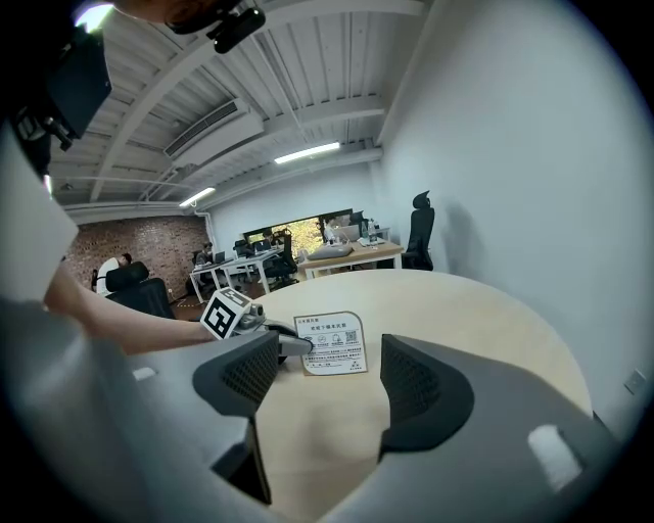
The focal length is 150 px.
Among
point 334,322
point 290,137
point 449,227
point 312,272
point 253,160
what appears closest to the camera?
point 334,322

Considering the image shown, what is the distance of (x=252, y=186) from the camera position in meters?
3.24

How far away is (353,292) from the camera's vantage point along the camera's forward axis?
1.880 ft

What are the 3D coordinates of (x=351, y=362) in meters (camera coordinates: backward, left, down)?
(-0.238, -0.037, 0.177)

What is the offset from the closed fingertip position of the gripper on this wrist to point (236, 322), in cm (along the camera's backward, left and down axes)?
(-9.2, 12.9, 3.9)

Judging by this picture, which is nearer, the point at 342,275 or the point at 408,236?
the point at 342,275

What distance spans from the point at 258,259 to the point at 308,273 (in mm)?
1310

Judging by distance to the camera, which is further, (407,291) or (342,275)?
(342,275)

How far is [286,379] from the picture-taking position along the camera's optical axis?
0.822ft

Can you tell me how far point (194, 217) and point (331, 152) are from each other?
4364 millimetres

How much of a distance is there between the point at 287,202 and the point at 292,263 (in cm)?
207.7

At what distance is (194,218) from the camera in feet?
12.35

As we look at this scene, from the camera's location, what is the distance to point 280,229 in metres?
4.16

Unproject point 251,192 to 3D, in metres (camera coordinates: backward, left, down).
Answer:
(-3.802, 2.132, -1.849)

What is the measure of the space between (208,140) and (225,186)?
8.115 feet

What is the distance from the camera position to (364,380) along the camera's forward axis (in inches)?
9.00

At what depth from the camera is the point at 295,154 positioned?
2245 millimetres

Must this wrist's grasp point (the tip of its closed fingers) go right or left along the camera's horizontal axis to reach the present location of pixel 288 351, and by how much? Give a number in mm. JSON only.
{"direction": "left", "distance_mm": 58}

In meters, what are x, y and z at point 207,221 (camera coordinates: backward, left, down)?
(-4.027, 3.782, -1.205)

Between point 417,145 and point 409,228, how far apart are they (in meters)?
1.28

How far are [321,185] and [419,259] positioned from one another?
314.7cm

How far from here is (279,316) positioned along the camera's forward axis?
483 millimetres

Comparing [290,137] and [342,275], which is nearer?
[342,275]

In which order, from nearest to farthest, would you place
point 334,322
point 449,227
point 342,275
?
point 334,322
point 342,275
point 449,227

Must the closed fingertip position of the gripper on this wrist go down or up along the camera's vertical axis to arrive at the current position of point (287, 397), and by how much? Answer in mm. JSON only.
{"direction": "down", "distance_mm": 187}

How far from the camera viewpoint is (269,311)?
0.52 meters

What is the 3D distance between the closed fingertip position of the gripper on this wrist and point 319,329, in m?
0.15
